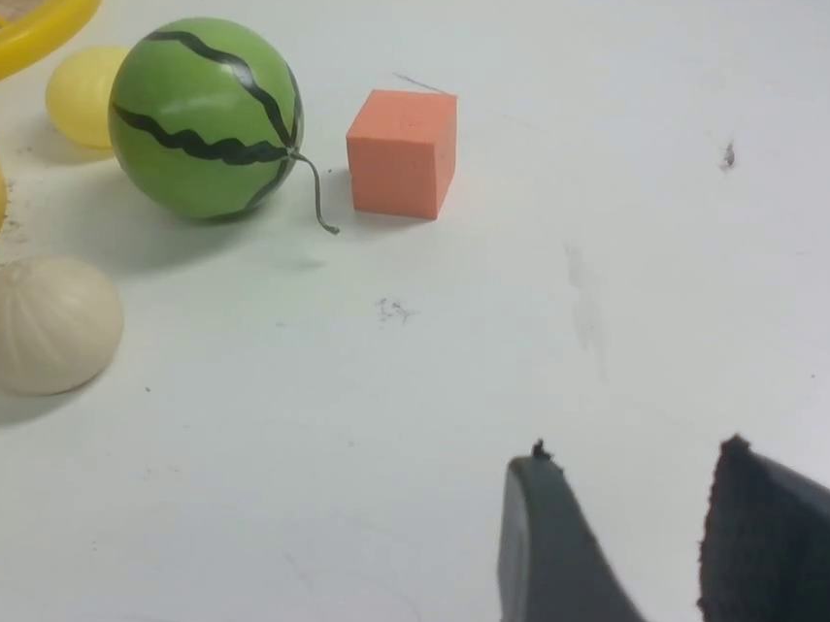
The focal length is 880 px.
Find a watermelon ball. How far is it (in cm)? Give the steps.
Pixel: (205, 107)
Endpoints: (178, 20), (232, 215)
Apparent size = sqrt((232 - 178)^2 + (215 - 20)^2) = 202 px
Actual size: about 7.5 cm
Distance from the camera = focal length * actual size / apparent size = 880 * 7.5 / 202 = 32.7 cm
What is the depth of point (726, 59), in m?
0.394
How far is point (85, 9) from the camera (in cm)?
51.5
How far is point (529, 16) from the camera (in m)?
0.445
